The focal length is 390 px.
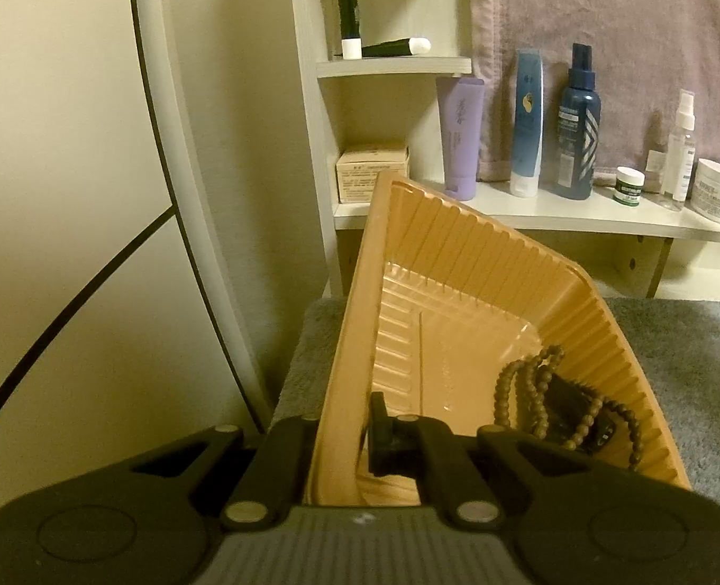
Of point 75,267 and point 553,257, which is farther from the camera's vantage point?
point 553,257

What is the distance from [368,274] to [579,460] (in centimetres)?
12.4

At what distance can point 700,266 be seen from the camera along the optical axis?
391 millimetres

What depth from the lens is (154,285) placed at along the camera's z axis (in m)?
0.350

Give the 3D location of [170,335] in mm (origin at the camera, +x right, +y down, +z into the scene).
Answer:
(-196, 43, 374)

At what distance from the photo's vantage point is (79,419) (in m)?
0.239

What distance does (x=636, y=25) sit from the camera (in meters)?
0.245

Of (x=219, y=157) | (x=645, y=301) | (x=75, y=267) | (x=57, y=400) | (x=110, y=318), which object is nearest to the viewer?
(x=57, y=400)

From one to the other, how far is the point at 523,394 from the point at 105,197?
1.176 ft

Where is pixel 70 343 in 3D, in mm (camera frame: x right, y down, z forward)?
(-221, 37, 239)

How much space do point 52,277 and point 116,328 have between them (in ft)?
0.275

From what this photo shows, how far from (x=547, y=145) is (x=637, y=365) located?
0.716ft

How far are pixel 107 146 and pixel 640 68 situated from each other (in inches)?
19.91

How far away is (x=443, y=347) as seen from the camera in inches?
10.02

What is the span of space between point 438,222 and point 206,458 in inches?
9.98

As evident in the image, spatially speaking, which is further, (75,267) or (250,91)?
(250,91)

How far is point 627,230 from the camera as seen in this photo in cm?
29.9

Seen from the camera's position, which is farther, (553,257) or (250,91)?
(250,91)

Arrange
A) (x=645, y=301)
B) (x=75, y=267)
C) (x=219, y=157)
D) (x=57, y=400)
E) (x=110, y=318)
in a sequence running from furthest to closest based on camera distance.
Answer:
(x=219, y=157)
(x=645, y=301)
(x=110, y=318)
(x=75, y=267)
(x=57, y=400)

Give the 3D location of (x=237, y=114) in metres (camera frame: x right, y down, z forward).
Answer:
(-0.129, -0.188, 0.371)

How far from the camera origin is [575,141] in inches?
11.88

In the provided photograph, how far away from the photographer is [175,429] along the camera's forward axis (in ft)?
1.214

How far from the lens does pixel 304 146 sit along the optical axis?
0.387 metres
